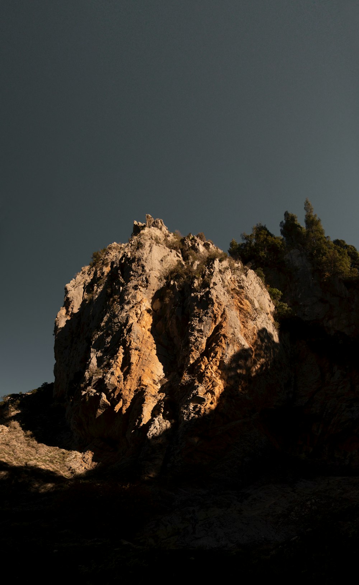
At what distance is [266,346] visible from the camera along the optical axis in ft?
60.0

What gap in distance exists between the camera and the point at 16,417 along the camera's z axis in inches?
834

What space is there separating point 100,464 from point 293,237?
25.9 meters

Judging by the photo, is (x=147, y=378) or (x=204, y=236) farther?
(x=204, y=236)

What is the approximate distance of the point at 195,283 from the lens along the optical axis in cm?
1945

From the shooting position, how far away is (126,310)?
20094 mm

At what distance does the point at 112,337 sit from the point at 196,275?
5.97 meters

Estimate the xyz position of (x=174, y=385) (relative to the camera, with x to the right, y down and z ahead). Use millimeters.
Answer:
(-234, 4491, 16500)

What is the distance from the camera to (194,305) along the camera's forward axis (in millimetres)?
18281

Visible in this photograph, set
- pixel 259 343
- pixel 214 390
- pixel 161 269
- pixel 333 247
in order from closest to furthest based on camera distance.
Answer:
pixel 214 390 → pixel 259 343 → pixel 161 269 → pixel 333 247

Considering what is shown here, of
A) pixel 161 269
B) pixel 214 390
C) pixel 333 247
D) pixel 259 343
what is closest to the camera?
pixel 214 390

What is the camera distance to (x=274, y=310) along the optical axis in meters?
21.9

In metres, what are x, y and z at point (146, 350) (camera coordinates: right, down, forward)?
(-1.74, 3.09, 18.16)

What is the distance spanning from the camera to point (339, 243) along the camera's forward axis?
104ft

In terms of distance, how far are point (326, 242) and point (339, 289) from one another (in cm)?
714

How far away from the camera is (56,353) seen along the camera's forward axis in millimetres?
27016

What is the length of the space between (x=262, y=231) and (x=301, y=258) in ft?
15.3

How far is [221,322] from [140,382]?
5.06 m

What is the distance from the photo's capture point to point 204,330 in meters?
17.1

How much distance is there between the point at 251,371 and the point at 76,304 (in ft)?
56.4

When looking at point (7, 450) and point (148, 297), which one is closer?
point (7, 450)

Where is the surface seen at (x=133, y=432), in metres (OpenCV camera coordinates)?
(-2.06, 6.29, 15.31)
